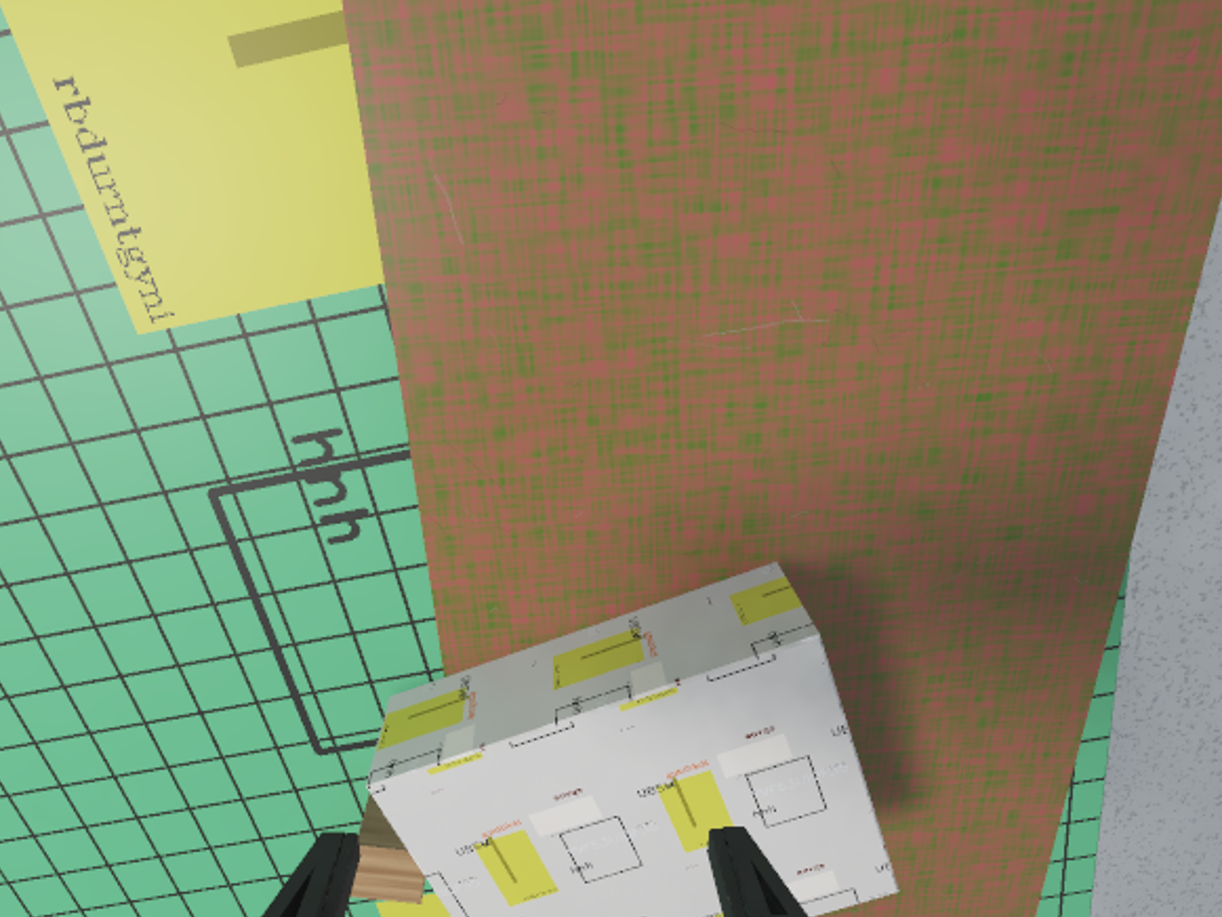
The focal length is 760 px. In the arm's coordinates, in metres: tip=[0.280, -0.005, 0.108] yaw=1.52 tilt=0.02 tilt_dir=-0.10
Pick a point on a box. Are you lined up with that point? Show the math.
Box: at (629, 783)
Spot straight below the gripper: (535, 559)
Gap right in the image ≈ 0.028 m
Gap up in the image ≈ -0.051 m
Image right, in the arm's axes = (cos(yaw), sin(yaw)) = (cos(1.52), sin(1.52)) = (0.051, 0.999)
Image up, in the arm's axes = (-sin(yaw), cos(yaw)) = (-0.999, 0.051)
Move = gap right × image right + gap up × image up = 0.028 × (0.051, 0.999) + (-0.051) × (-0.999, 0.051) = (0.052, 0.025) m
New position = tip + move = (0.280, -0.005) + (0.052, 0.025) = (0.332, 0.020) m
Distance to move = √(0.052² + 0.025²) = 0.058 m
Lined up (within 0.02 m)? 0.058 ≥ 0.02, so no
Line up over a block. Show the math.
Block: at (385, 861)
Spot straight below the gripper: (535, 559)
Gap right in the image ≈ -0.050 m
Gap up in the image ≈ -0.102 m
Image right, in the arm's axes = (cos(yaw), sin(yaw)) = (cos(1.52), sin(1.52)) = (0.051, 0.999)
Image up, in the arm's axes = (-sin(yaw), cos(yaw)) = (-0.999, 0.051)
Move = gap right × image right + gap up × image up = -0.050 × (0.051, 0.999) + (-0.102) × (-0.999, 0.051) = (0.099, -0.055) m
New position = tip + move = (0.280, -0.005) + (0.099, -0.055) = (0.379, -0.060) m
Distance to move = √(0.099² + (-0.055)²) = 0.113 m
Already lined up (within 0.02 m)? 0.113 ≥ 0.02, so no
